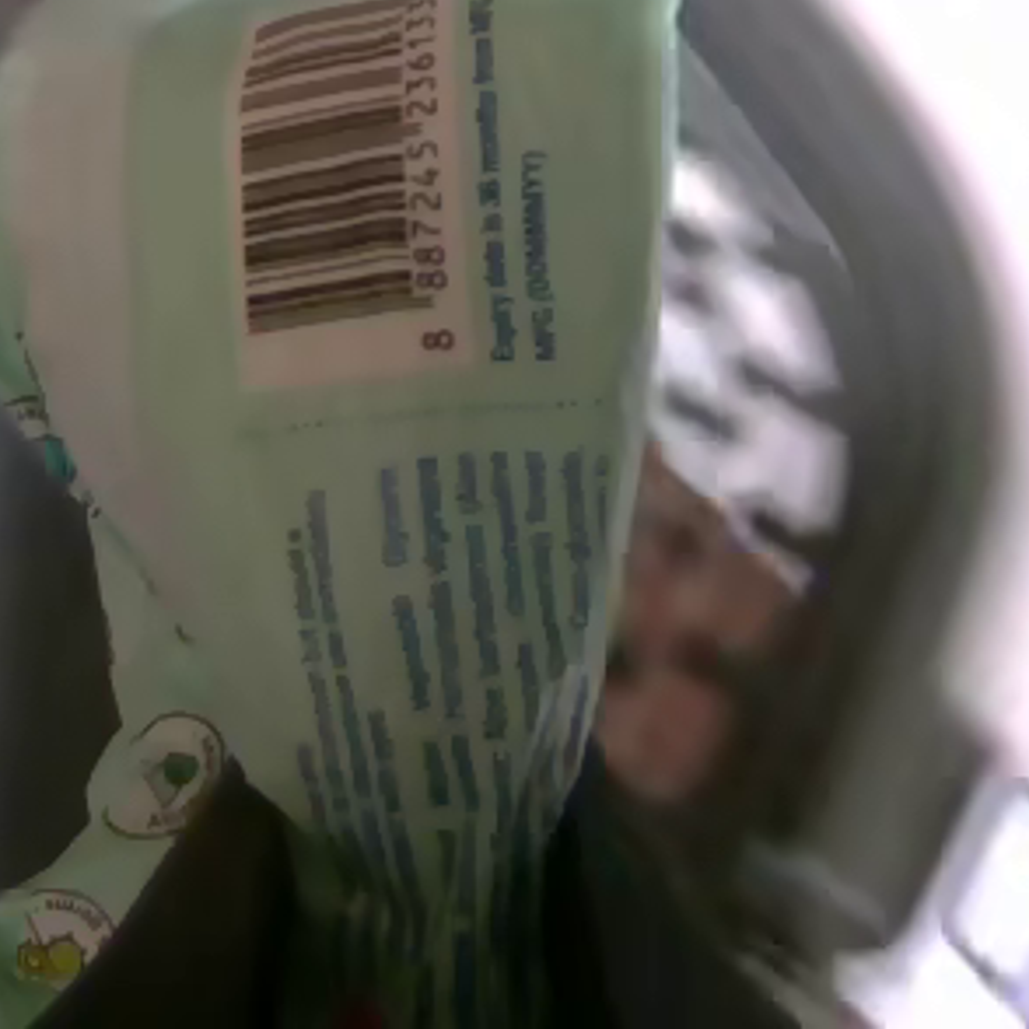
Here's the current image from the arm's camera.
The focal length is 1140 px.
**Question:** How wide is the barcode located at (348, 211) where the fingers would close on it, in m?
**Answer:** That'd be about 0.014m.

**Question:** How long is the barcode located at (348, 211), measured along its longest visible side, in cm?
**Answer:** 2.2cm end to end.

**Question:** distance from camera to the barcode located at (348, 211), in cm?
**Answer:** Its depth is about 7.6cm.

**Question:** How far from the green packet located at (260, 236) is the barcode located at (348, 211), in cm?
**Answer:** Best guess: 0.6cm.

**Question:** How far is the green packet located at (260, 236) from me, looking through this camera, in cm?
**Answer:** Roughly 7.7cm.

